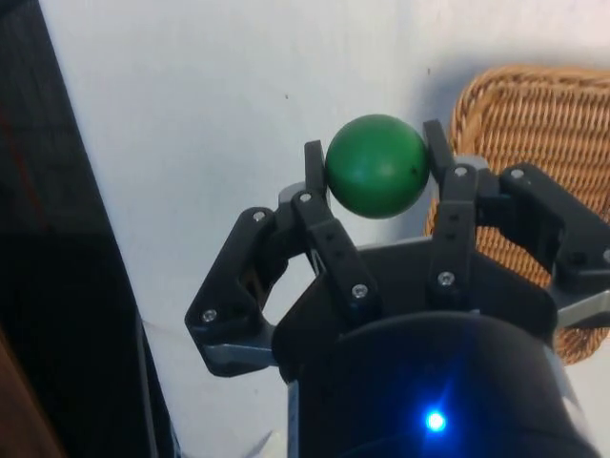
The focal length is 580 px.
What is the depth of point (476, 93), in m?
0.40
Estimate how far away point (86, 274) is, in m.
1.67
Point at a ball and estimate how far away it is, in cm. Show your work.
Location: (376, 166)
Edges: (377, 114), (377, 218)
Apparent span = 218 - 114 = 104 px
Physical span ~ 3.7 cm
Depth = focal length * physical span / apparent span = 580 * 3.7 / 104 = 20.6 cm
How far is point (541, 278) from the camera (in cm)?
55.8
